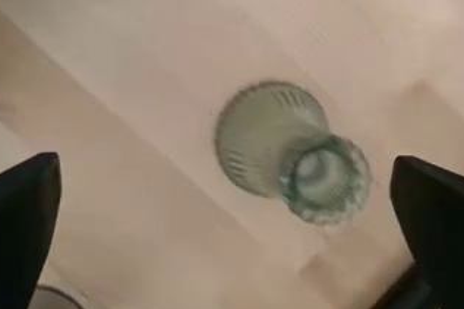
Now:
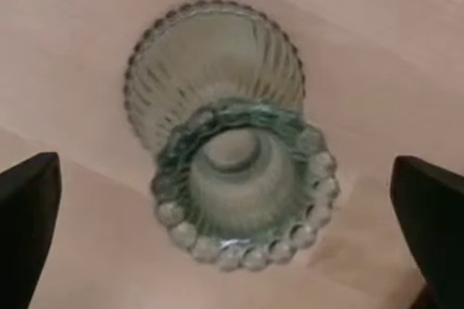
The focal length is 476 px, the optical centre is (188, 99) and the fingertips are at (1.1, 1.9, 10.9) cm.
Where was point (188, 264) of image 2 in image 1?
[220, 252]
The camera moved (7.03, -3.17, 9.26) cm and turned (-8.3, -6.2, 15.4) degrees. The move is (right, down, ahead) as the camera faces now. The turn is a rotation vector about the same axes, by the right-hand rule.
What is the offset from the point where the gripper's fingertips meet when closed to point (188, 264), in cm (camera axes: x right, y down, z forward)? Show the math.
In image 1: (220, 252)
Lens distortion: small
Corrected for the turn = (220, 252) rotated by (8.3, 6.2, -15.4) degrees = (300, 161)
Parallax in x = 300 - 188 = 112 px
Pixels from centre = 300 - 188 = 112 px
Depth = (focal length * move right - pixels from centre * move ahead) / parallax = (476 * 7.03 - 112 * 9.26) / 112 = (3346.28 - 1037.12) / 112 = 2309.16 / 112 = 20.6 cm
Right of the camera = (x - centre x) * depth / focal length = (188 - 188) * 20.6 / 476 = 0.0 cm
Down from the camera = (y - centre y) * depth / focal length = (264 - 99) * 20.6 / 476 = 7.1 cm
From the fingertips = (right, down, depth) - fingertips = (0.0, 7.1, 20.6) - (1.1, 1.9, 10.9) = (-1.1, 5.2, 9.7) cm
Between the fingers? no
